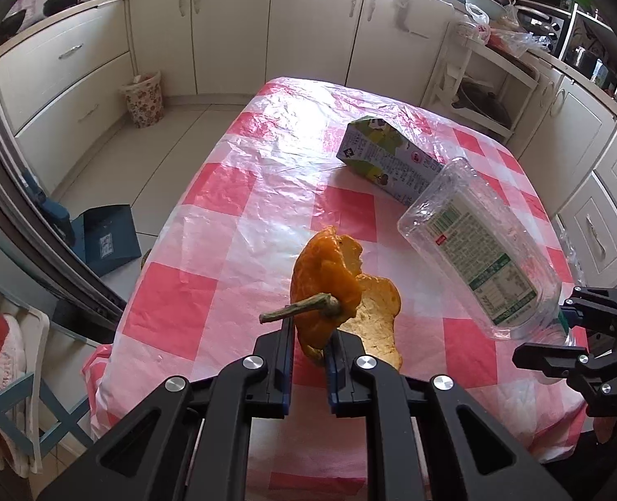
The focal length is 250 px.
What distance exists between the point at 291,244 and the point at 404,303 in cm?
9.3

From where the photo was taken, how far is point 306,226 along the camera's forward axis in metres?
0.199

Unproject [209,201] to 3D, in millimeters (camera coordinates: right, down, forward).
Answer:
(-83, -41, 198)

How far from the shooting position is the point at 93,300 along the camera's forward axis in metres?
0.400

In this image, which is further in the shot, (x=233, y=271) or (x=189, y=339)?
(x=233, y=271)

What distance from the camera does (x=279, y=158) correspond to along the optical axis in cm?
24.2

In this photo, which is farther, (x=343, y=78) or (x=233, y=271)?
(x=343, y=78)

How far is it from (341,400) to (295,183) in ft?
0.634

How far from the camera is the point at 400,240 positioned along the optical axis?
0.205 metres

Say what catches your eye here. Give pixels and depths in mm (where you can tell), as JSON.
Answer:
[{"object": "blue dustpan", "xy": [100, 237], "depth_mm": 620}, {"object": "flowered waste basket", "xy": [144, 99], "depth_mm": 869}, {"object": "large orange peel", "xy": [327, 286], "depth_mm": 82}, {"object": "cloth", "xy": [6, 365]}]

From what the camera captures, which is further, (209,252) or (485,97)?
(485,97)

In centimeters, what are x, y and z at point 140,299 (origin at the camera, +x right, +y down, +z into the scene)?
(-11.5, 3.3, 14.3)

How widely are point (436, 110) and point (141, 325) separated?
1177mm

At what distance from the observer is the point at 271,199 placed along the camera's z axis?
0.209 meters

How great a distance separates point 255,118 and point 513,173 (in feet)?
1.432

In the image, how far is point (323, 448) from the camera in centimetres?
11.2

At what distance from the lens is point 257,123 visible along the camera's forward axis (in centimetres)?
27.6

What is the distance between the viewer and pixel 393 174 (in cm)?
21.7
